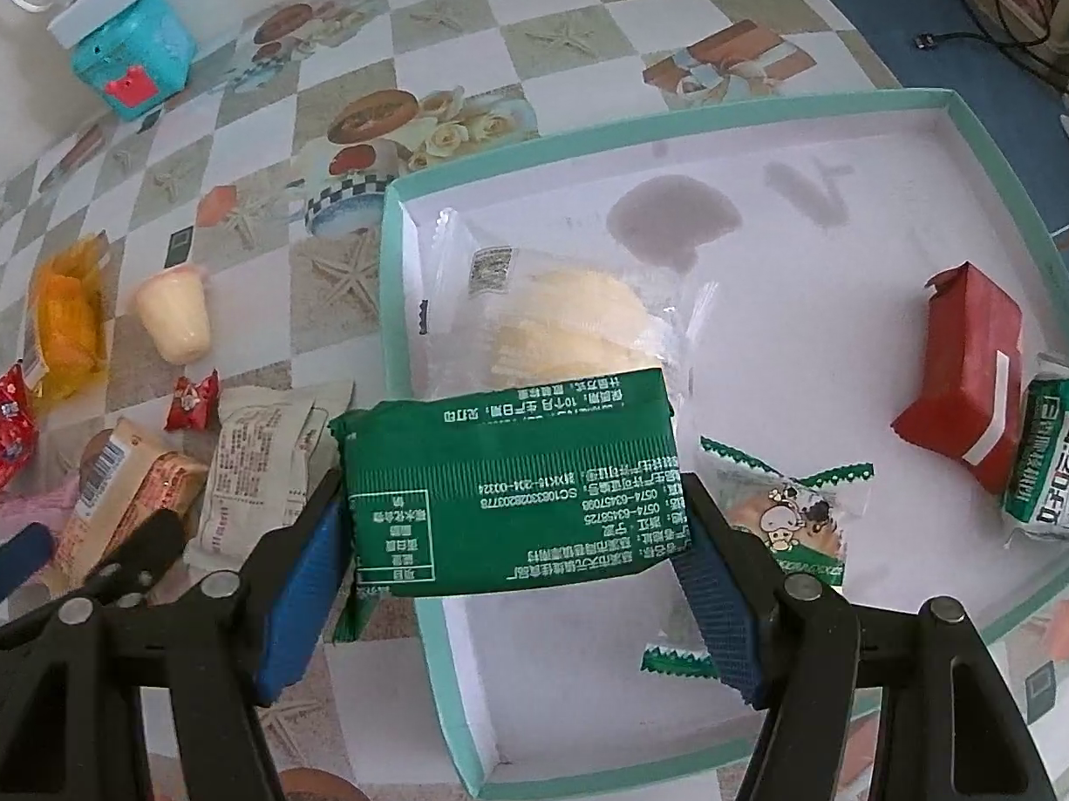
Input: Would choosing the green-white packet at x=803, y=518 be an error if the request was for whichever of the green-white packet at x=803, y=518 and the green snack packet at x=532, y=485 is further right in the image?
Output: no
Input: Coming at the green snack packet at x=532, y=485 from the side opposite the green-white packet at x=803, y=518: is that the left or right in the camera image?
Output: left
